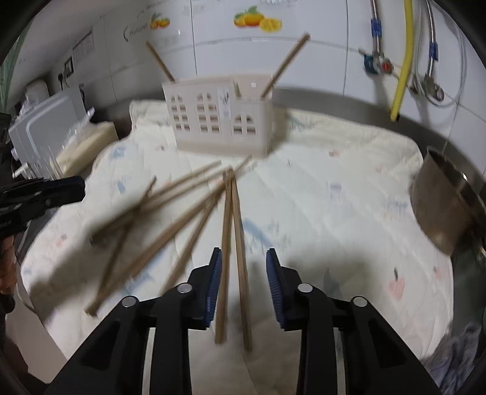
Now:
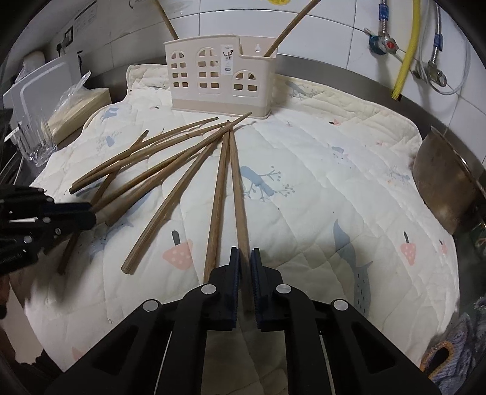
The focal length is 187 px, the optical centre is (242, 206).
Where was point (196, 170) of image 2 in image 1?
[202, 224]
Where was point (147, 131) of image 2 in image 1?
[155, 177]
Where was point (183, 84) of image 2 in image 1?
[185, 127]
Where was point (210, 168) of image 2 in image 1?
[217, 222]
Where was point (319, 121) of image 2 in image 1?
[319, 153]
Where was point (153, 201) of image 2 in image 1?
[169, 256]
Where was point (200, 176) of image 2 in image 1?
[208, 231]
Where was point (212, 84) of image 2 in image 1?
[212, 128]
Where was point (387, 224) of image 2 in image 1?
[378, 263]
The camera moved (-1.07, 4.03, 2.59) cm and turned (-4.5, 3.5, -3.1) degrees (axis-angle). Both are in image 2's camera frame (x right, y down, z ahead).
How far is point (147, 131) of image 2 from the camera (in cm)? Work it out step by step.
Same point in image 1: (155, 177)
Lens distortion: too large to triangulate
Estimated depth ≈ 25.1 cm
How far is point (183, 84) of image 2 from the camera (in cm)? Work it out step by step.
Same point in image 1: (185, 127)
Lens distortion: too large to triangulate
Estimated depth ≈ 26.7 cm
